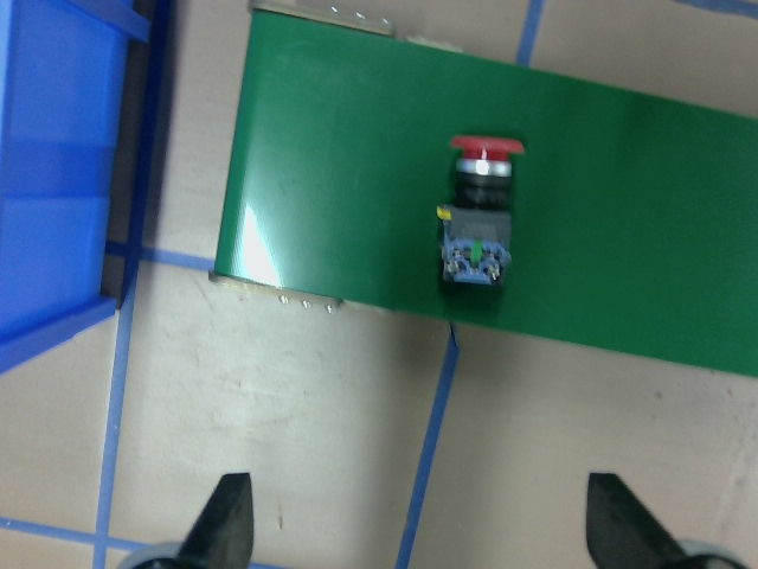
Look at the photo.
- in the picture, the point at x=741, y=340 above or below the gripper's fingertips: Above.
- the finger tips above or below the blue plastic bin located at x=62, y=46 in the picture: Below.
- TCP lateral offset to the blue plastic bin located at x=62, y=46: 18 cm to the left.
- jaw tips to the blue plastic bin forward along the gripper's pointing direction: 15 cm.
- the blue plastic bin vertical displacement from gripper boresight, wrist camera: 17 cm up.
